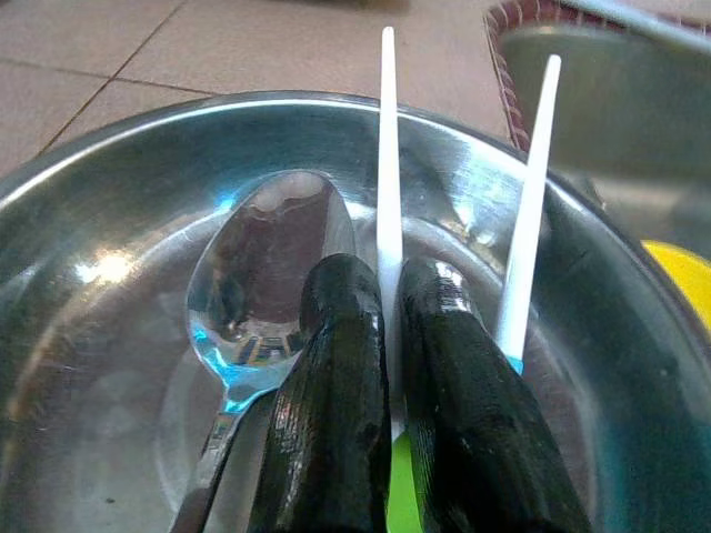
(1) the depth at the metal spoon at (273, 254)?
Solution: 13.4 cm
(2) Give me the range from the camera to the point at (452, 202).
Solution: 15.8 cm
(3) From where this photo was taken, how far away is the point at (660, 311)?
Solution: 12.8 cm
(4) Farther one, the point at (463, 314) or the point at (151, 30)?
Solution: The point at (151, 30)
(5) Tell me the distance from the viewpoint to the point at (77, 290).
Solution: 12.6 cm
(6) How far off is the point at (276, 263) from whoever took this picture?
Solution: 13.1 cm
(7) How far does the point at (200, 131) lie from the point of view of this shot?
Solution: 14.2 cm
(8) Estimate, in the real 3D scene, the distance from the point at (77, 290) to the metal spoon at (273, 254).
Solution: 5.7 cm
